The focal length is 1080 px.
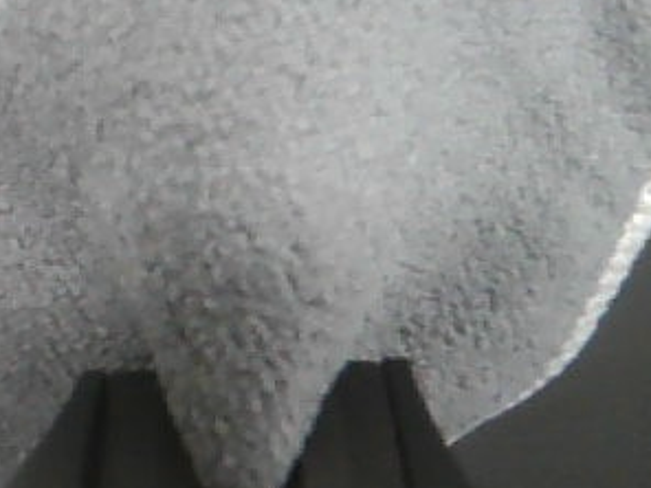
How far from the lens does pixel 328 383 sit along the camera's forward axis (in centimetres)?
10.5

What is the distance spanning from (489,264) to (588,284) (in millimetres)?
15

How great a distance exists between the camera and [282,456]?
0.097 m

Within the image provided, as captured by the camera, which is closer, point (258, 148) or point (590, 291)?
point (258, 148)

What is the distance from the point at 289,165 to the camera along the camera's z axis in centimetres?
11.2

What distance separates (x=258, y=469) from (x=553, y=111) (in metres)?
0.068

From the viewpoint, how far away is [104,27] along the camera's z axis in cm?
11.3

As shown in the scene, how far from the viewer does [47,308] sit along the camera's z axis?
12.5cm

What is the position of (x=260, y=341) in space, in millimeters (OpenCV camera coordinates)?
(-6, 9, 103)

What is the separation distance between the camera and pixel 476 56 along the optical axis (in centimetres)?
13.3

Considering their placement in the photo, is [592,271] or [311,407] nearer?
[311,407]

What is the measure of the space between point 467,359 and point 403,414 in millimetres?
43

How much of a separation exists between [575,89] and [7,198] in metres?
0.073

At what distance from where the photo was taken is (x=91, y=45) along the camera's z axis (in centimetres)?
11.4

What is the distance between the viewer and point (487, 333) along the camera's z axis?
0.466 ft

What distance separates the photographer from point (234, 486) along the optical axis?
95 millimetres

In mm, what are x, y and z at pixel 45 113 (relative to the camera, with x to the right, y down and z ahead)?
(-32, -15, 120)

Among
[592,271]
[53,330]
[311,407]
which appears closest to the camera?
[311,407]

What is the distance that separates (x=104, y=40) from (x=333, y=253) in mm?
33

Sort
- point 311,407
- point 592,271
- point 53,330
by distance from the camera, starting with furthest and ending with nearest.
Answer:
point 592,271, point 53,330, point 311,407

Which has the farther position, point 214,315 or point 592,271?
point 592,271

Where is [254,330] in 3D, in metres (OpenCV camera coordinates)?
(-0.007, 0.008, 0.103)
